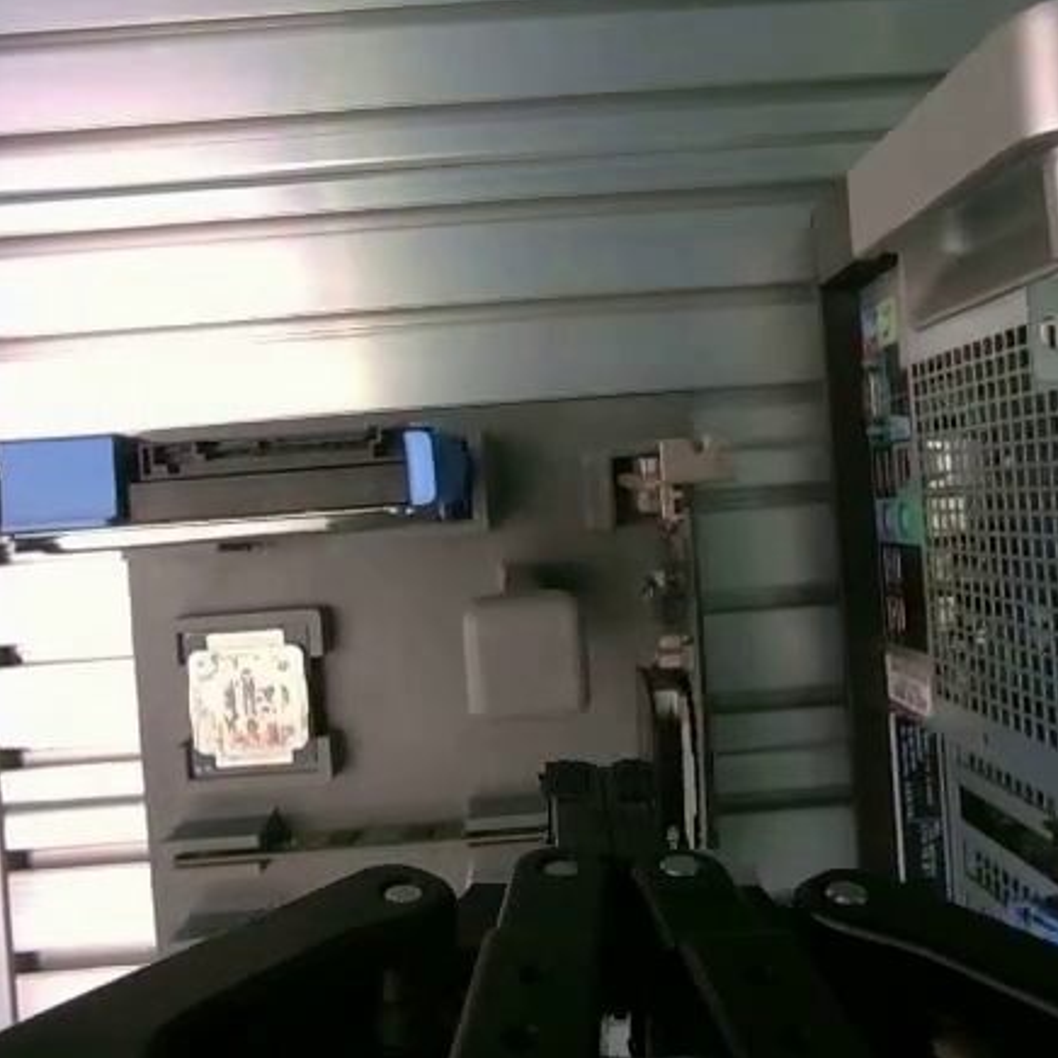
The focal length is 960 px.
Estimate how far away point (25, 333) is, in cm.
37.2
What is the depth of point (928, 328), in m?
0.302
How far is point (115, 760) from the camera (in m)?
0.371
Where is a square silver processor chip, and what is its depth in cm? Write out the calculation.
Location: (251, 712)
Endpoints: (245, 631), (252, 764)
Apparent size = sqrt((252 - 245)^2 + (764 - 631)^2) = 133 px
Real size ≈ 4.9 cm
Depth = focal length * real size / apparent size = 960 * 4.9 / 133 = 35.4 cm
